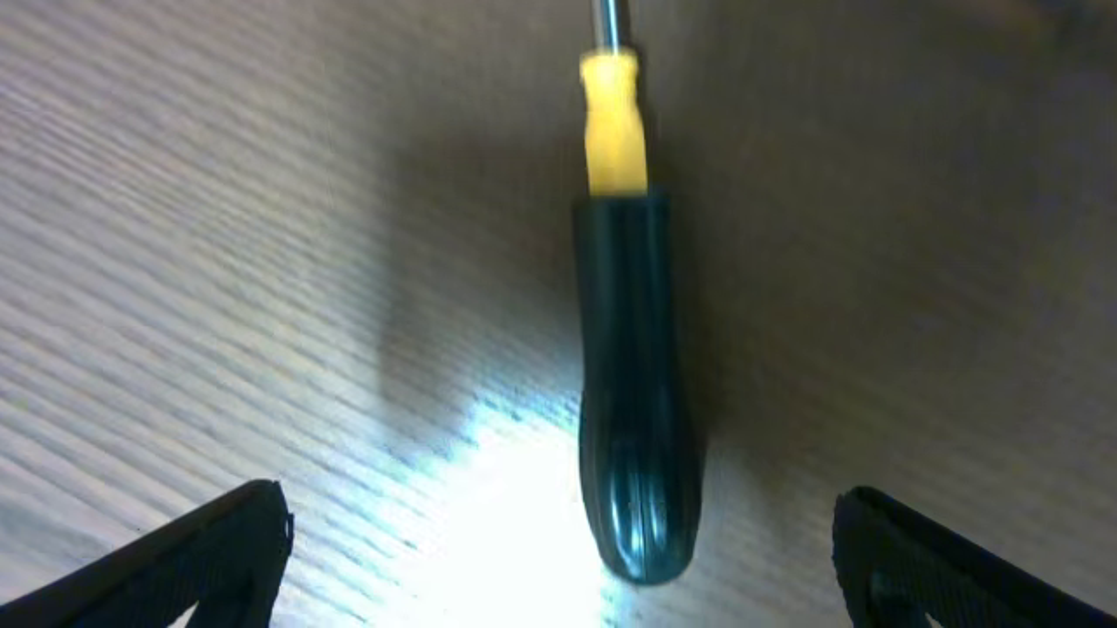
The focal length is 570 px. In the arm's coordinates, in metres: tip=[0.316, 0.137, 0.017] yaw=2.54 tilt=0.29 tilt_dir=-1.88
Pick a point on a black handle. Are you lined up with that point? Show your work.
Black handle: pixel (637, 419)
Going straight down, the gripper lands at: (569, 447)
Error right in the image ≈ 0.014 m
Error up in the image ≈ 0.013 m
Image right, in the arm's axes = (cos(yaw), sin(yaw)) = (cos(2.54), sin(2.54)) = (-0.824, 0.566)
Image up, in the arm's axes = (-sin(yaw), cos(yaw)) = (-0.566, -0.824)
Move = error right × image right + error up × image up = 0.014 × (-0.824, 0.566) + 0.013 × (-0.566, -0.824) = (-0.019, -0.003) m
New position = tip + move = (0.316, 0.137) + (-0.019, -0.003) = (0.297, 0.134) m
Distance to move = √((-0.019)² + (-0.003)²) = 0.019 m
Lined up (within 0.02 m)? 0.019 < 0.02, so yes
